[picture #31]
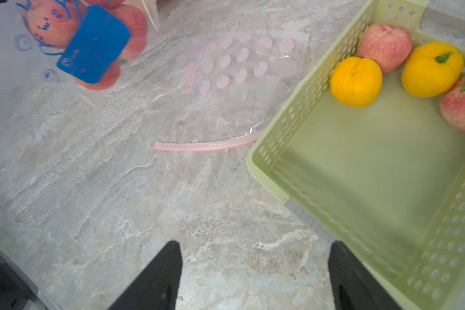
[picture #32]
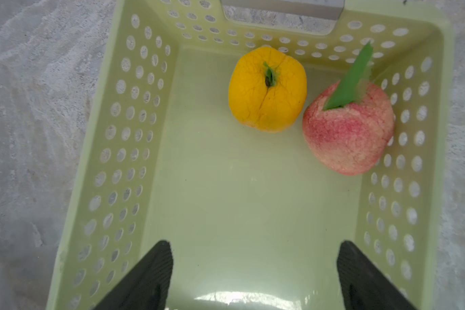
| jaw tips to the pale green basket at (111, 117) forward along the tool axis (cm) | 8 |
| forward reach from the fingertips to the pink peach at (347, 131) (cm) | 8 |
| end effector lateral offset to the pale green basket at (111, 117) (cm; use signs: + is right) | -10 |
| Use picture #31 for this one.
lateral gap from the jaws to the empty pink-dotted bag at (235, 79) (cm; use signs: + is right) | -4 |
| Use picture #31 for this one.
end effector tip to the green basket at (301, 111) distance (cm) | 24 |
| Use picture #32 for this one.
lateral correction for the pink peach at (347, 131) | right |
